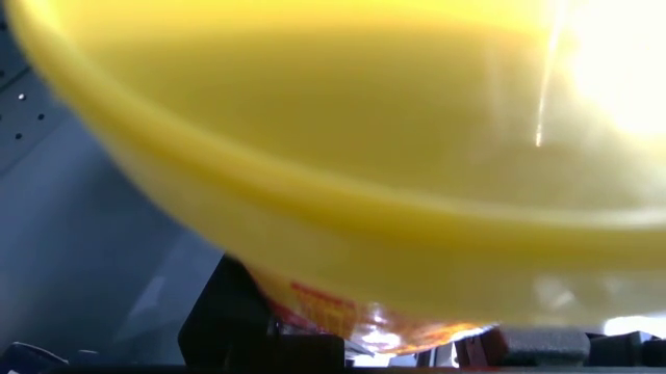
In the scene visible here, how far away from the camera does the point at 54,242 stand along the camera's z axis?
0.862 feet

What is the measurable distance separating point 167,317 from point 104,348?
42 millimetres

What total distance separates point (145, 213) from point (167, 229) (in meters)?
0.024

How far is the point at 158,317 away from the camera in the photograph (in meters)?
0.246

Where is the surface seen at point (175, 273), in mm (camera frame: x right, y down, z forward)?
(-122, 63, 263)

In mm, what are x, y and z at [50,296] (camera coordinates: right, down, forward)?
(-203, 75, 244)

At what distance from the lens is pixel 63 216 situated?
0.274 meters

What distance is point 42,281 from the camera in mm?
248

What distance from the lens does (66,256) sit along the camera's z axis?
259 mm

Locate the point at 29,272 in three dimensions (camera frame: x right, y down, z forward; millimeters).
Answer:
(-223, 60, 250)

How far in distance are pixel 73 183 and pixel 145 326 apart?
0.143 metres

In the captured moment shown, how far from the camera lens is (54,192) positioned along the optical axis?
0.282 m

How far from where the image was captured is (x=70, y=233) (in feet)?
0.879

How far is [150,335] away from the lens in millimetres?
240

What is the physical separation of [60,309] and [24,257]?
0.054 meters

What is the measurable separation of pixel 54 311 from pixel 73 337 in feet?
0.081

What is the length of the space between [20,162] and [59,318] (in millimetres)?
148

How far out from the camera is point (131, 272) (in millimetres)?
259
